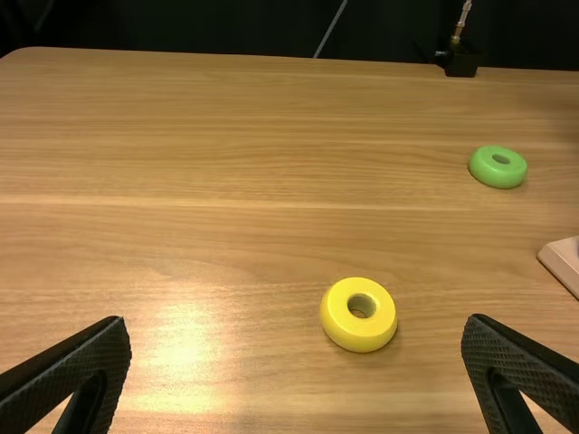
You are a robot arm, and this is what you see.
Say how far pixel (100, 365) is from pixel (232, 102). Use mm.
416 mm
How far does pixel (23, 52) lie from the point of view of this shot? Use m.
0.528 m
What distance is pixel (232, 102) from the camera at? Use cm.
44.6 cm
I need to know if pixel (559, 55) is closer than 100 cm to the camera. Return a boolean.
true
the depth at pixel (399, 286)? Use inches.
10.0 in
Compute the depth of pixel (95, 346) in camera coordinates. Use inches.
2.8 in
